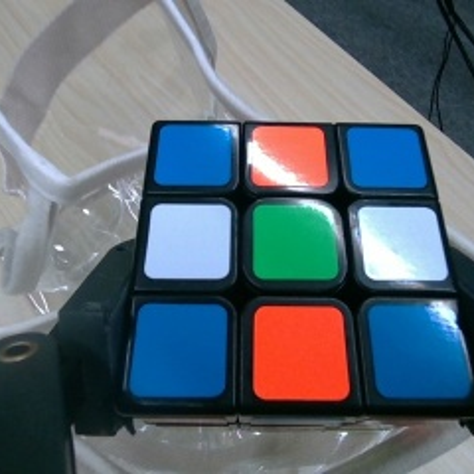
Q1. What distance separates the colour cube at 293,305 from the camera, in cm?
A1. 7.3 centimetres.

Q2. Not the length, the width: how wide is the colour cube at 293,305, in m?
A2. 0.057 metres.

